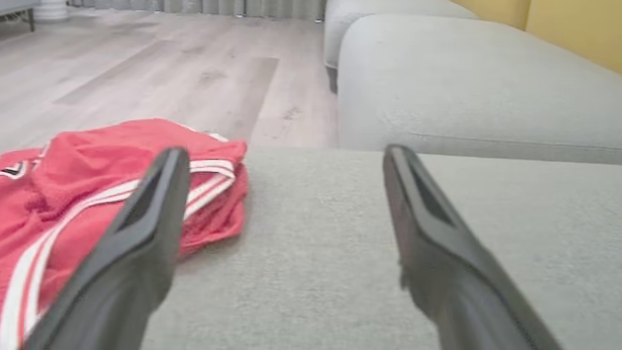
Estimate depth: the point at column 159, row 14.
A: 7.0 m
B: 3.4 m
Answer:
B
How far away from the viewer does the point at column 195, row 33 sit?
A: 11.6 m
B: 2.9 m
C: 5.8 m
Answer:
B
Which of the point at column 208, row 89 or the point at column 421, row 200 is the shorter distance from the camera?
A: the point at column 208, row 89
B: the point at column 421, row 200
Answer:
B
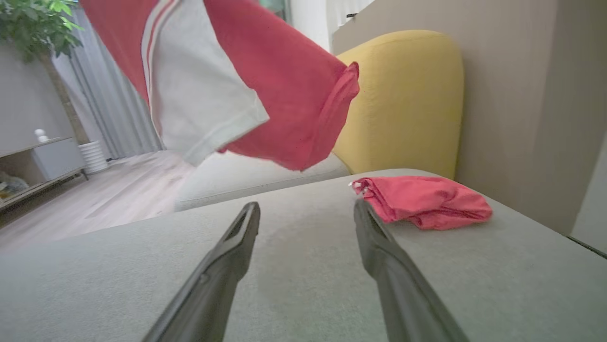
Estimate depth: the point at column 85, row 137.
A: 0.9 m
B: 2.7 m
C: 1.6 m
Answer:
B
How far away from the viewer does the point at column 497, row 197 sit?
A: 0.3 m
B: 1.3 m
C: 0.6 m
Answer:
C
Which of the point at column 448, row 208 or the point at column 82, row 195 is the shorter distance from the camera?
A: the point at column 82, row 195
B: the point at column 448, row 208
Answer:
B
